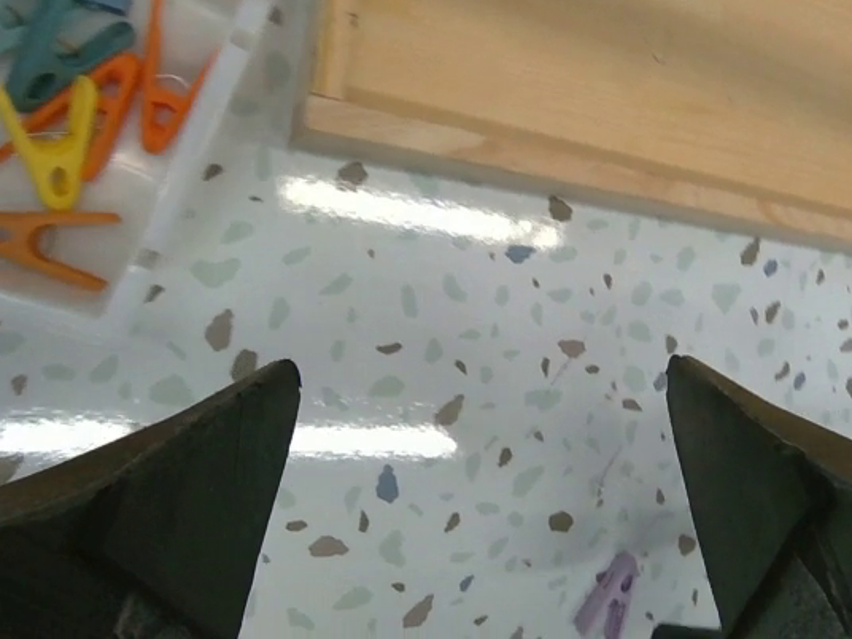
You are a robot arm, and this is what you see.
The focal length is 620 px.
[request] To back the gripper away from the yellow clip seen at x=54, y=161 along the image's horizontal axis, should it move left or right?
[reply] Right.
[request] Relative to the purple clothespin seen at x=612, y=592, tell me if the yellow clip seen at x=54, y=161 is right or left in the image.
[reply] Left.
[request] The yellow clip seen at x=54, y=161 doesn't move. Which direction in the frame, up or down, does the purple clothespin seen at x=612, y=592 have to travel to reach it?
[reply] Up.
[request] is the yellow clip seen at x=54, y=161 farther from the camera than the purple clothespin seen at x=612, y=592 or closer? one word please
[reply] Closer.
